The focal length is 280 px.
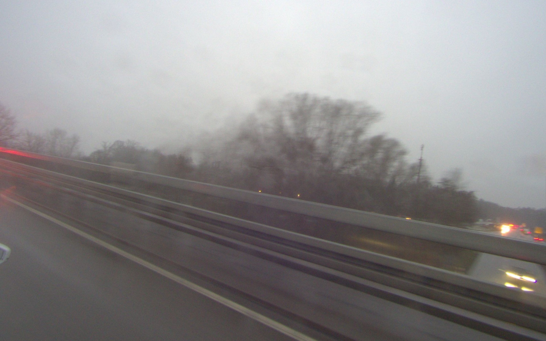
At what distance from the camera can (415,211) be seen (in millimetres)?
43758

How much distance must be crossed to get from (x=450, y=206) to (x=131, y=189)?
165 feet

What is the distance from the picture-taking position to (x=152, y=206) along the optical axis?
17.8ft

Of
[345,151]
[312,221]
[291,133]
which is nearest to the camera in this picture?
[312,221]

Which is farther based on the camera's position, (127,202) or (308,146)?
(308,146)

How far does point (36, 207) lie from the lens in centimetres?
698

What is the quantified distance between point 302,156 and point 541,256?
61.1 ft

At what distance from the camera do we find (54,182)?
25.8 feet

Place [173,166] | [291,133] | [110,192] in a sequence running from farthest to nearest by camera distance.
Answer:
[291,133], [173,166], [110,192]

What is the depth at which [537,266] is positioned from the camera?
2.59m

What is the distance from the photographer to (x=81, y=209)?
24.0 ft

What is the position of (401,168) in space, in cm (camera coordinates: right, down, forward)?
(2001, -142, 4411)

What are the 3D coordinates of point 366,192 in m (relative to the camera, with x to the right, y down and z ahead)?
(10.32, 1.56, 31.20)

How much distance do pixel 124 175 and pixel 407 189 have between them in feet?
136

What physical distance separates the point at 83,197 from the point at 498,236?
29.8 feet

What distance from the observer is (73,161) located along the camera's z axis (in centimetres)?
800

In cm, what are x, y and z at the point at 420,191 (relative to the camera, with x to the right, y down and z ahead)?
(2094, 188, 4030)

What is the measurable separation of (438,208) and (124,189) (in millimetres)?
45550

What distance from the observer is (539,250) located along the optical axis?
2.64 m

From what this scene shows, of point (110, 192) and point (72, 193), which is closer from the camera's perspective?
point (110, 192)

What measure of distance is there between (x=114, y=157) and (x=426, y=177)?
45769 mm

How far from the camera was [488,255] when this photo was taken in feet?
9.61

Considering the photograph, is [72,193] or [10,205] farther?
[72,193]
